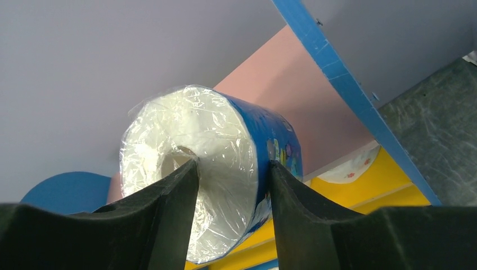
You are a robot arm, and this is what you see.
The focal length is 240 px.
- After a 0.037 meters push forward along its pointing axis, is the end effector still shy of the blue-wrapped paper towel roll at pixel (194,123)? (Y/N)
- N
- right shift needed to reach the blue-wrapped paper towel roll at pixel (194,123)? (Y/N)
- N
